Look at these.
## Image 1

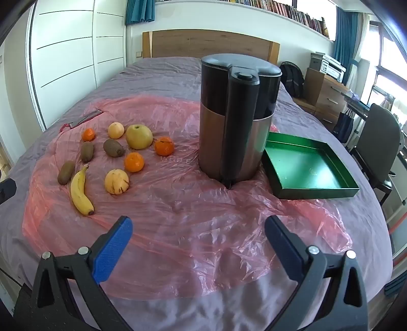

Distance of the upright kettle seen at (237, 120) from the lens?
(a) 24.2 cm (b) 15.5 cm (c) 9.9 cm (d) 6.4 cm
b
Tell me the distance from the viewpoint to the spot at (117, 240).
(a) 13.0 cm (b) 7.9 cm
b
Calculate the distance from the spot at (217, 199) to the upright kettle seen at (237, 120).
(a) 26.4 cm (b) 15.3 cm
b
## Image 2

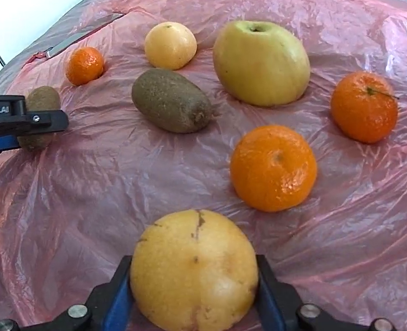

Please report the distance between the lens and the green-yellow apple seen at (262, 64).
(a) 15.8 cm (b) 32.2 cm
a
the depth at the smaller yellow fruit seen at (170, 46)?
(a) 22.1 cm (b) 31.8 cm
a
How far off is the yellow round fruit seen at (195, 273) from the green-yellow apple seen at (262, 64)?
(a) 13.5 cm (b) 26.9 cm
a
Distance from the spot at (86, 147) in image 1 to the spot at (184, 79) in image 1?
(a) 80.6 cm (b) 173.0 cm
a
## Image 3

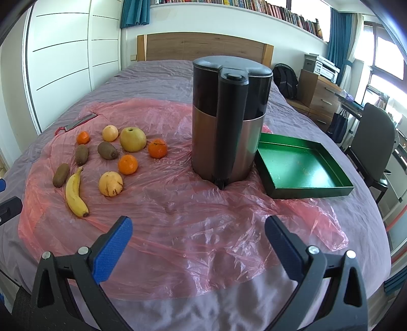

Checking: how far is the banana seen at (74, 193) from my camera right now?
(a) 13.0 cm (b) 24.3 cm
b
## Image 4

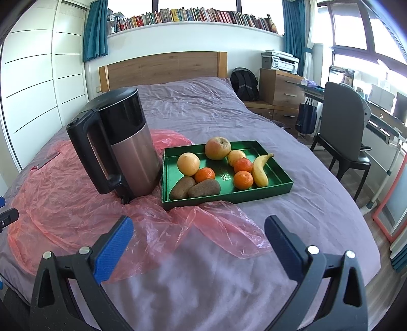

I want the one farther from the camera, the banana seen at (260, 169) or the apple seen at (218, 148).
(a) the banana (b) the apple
b
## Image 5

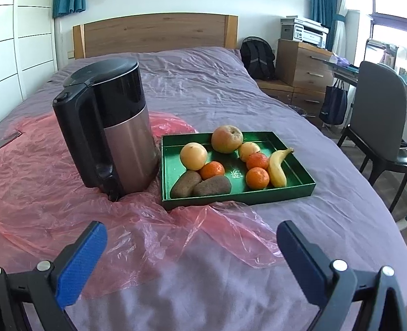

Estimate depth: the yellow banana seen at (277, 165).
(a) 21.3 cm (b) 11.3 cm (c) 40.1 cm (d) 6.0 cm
c
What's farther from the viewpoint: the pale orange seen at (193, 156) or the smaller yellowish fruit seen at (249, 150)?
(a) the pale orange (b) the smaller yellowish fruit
b
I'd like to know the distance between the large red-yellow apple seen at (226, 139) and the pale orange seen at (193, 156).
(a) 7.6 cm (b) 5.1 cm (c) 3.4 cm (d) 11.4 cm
d
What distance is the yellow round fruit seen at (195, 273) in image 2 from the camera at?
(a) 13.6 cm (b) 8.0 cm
b
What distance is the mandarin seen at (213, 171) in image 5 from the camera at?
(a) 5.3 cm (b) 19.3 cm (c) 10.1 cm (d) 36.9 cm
d
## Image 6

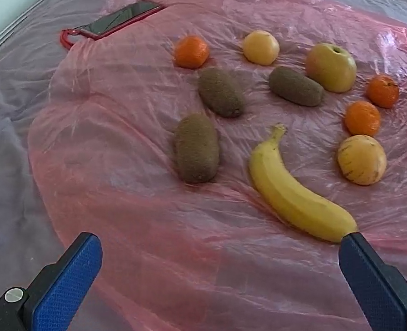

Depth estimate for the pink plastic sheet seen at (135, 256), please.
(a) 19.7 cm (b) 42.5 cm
a
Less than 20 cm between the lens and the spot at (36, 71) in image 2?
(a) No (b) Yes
a
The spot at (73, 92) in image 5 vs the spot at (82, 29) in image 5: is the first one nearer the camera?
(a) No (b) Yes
b
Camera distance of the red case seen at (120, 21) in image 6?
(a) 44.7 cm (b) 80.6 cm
a
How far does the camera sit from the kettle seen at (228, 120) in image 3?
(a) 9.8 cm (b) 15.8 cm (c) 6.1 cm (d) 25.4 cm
b
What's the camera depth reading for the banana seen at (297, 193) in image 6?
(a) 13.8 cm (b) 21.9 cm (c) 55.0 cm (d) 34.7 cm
b
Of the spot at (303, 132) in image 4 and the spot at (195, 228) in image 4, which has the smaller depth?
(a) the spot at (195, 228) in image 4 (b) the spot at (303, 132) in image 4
a
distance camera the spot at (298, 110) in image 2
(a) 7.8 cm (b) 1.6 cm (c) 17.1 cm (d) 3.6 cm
c
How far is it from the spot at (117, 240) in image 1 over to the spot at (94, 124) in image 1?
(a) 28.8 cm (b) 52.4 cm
b
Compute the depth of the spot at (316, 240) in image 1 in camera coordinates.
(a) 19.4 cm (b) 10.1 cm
a
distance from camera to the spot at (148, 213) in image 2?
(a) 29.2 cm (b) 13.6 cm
b
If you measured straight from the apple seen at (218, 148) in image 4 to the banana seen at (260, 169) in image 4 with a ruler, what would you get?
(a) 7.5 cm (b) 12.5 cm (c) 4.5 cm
b
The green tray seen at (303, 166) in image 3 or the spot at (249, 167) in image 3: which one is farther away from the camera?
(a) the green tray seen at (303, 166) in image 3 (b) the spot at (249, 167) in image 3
a
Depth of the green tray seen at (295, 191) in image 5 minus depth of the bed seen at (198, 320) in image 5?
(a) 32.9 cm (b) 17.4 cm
b
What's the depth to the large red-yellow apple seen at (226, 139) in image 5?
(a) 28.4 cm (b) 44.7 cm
b
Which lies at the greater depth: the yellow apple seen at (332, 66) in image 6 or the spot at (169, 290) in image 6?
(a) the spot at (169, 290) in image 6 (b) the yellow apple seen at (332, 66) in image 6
b
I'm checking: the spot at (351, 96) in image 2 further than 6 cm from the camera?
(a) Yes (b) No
a
